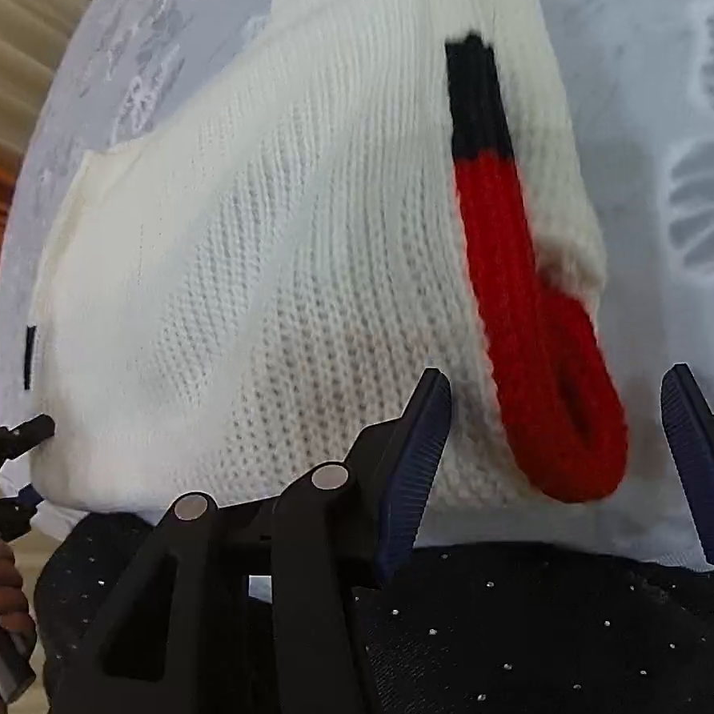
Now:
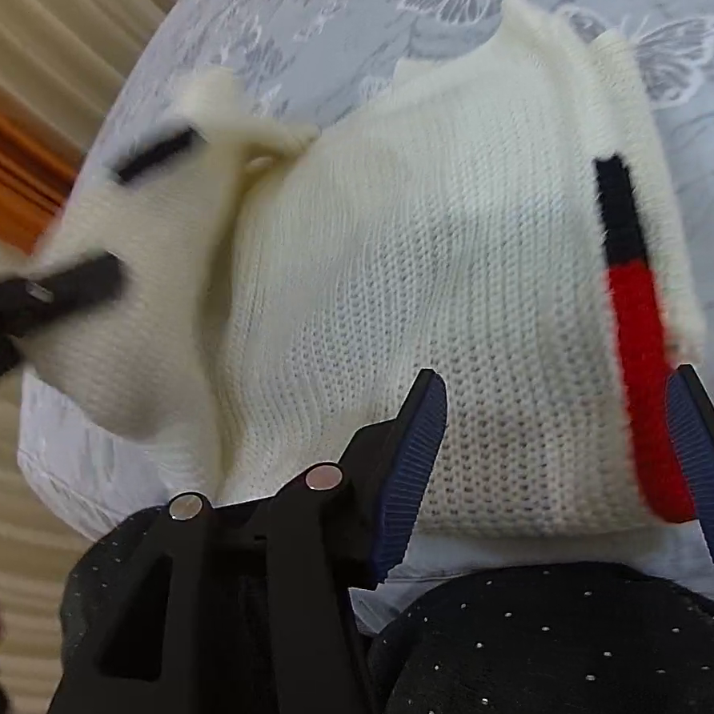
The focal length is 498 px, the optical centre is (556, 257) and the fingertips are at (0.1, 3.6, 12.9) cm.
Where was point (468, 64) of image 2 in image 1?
out of view
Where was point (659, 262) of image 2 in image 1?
[530, 157]
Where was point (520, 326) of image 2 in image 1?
[368, 257]
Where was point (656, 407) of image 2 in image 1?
[527, 347]
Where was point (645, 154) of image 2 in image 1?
[518, 35]
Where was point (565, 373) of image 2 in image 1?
[417, 308]
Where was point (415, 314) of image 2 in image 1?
[266, 260]
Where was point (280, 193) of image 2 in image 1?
[153, 157]
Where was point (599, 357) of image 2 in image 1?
[449, 283]
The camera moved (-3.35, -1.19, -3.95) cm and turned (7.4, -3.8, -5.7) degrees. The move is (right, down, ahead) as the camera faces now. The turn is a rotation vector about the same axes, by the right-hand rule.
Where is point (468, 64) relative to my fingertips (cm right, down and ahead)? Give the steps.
Same point in image 1: out of view, so can't triangulate
Depth by eye ≈ 26.9 cm
Right of the camera ≈ -5.1 cm
Down from the camera ≈ -11.2 cm
From the fingertips = (right, down, depth) − fingertips = (-5.1, -11.2, 26.9) − (0.1, 3.6, 12.9) = (-5.2, -14.8, 14.0) cm
Between the fingers? no
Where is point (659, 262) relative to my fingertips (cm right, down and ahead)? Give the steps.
Same point in image 1: (530, 157)
Lens distortion: small
Without the rotation = (530, 157) rotated by (-7.4, 3.8, 5.7) degrees = (570, 222)
Parallax in x = 570 − 659 = -89 px
Pixels from centre = 570 − 556 = 14 px
Depth = (focal length × move right − pixels from centre × move ahead) / parallax = (498 × (-3.35) − 14 × (-3.95)) / (-89) = (-1668.3 − (-55.3)) / (-89) = -1613 / (-89) = 18.1 cm
Right of the camera = (x − centre x) × depth / focal length = (659 − 556) × 18.1 / 498 = 3.7 cm
Down from the camera = (y − centre y) × depth / focal length = (262 − 257) × 18.1 / 498 = 0.2 cm
From the fingertips = (right, down, depth) − fingertips = (3.7, 0.2, 18.1) − (0.1, 3.6, 12.9) = (3.6, -3.4, 5.2) cm
Between the fingers? no
